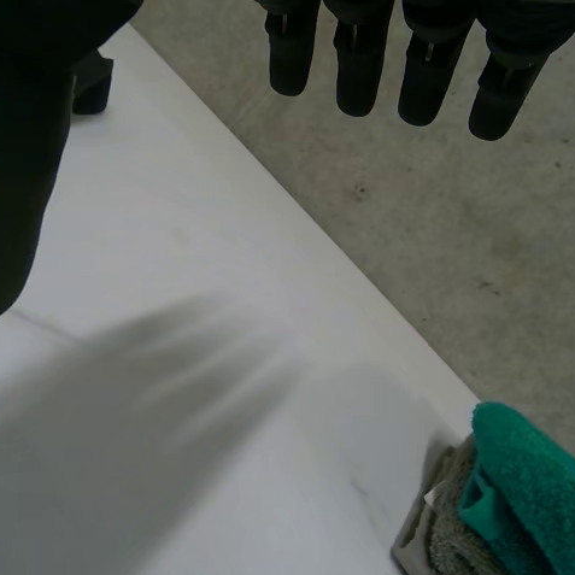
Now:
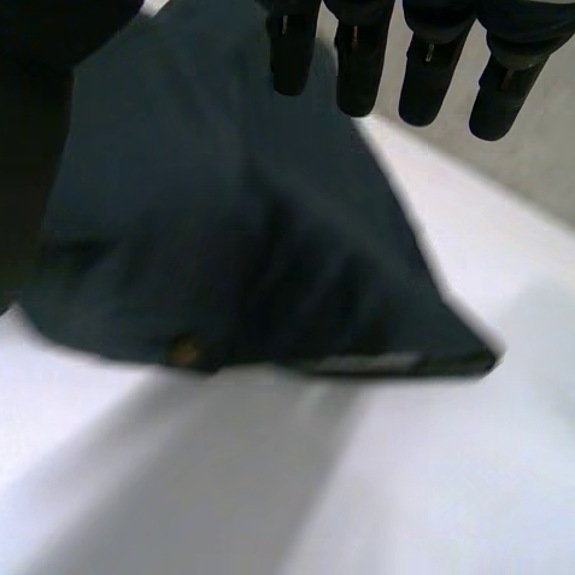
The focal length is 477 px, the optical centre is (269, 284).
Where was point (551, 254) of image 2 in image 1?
[391, 346]
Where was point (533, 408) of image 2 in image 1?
[322, 475]
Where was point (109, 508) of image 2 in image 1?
out of view
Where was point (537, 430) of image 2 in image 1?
[318, 499]
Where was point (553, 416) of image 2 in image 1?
[341, 489]
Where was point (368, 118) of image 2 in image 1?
[262, 174]
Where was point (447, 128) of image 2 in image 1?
[332, 207]
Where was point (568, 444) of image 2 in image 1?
[346, 521]
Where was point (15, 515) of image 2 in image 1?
out of view
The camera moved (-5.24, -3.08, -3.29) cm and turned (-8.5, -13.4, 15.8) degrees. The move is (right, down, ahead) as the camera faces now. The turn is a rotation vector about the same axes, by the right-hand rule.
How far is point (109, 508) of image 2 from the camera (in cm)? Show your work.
Same point in image 1: out of view, so can't triangulate
Estimated depth ≈ 18.1 cm
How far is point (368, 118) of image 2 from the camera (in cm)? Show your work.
Same point in image 1: (262, 174)
Lens distortion: small
Without the rotation = (262, 174) rotated by (8.5, 13.4, -15.8) degrees = (334, 85)
Shift in x = 334 − 368 = -34 px
Pixels from centre = 334 − 269 = 65 px
Depth = (focal length × move right − pixels from centre × move ahead) ÷ shift = (477 × (-5.24) − 65 × (-3.29)) ÷ (-34) = (-2499.48 − (-213.85)) ÷ (-34) = -2285.63 ÷ (-34) = 67.2 cm
